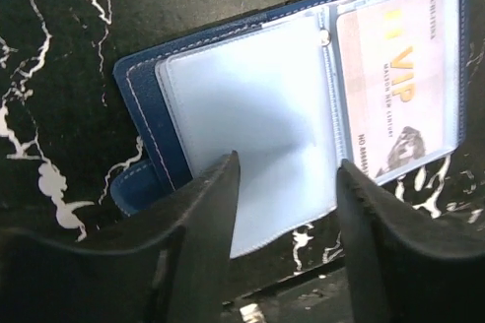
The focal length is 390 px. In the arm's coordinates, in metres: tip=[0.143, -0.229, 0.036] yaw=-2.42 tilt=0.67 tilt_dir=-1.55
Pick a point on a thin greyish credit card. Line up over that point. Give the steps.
Thin greyish credit card: pixel (390, 38)
Spot straight below the gripper: (265, 146)
Gap right in the image ≈ 0.060 m
Gap up in the image ≈ 0.042 m
Image right, in the arm's axes = (cos(yaw), sin(yaw)) = (cos(-2.42), sin(-2.42)) = (-0.751, -0.661)
Image up, in the arm's axes = (-sin(yaw), cos(yaw)) = (0.661, -0.751)
Move = gap right × image right + gap up × image up = 0.060 × (-0.751, -0.661) + 0.042 × (0.661, -0.751) = (-0.017, -0.071) m
Goal = tip + move = (0.143, -0.229) + (-0.017, -0.071) = (0.126, -0.300) m
Length of the move = √((-0.017)² + (-0.071)²) = 0.073 m
Lined up already (within 0.02 m)? 0.073 ≥ 0.02, so no
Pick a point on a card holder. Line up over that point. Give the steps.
Card holder: pixel (351, 75)
Spot straight below the gripper: (265, 146)
Gap right in the image ≈ 0.041 m
Gap up in the image ≈ 0.027 m
Image right, in the arm's axes = (cos(yaw), sin(yaw)) = (cos(-2.42), sin(-2.42)) = (-0.751, -0.661)
Image up, in the arm's axes = (-sin(yaw), cos(yaw)) = (0.661, -0.751)
Move = gap right × image right + gap up × image up = 0.041 × (-0.751, -0.661) + 0.027 × (0.661, -0.751) = (-0.013, -0.047) m
Goal = tip + move = (0.143, -0.229) + (-0.013, -0.047) = (0.130, -0.276) m
Length of the move = √((-0.013)² + (-0.047)²) = 0.049 m
Lined up already (within 0.02 m)? 0.049 ≥ 0.02, so no
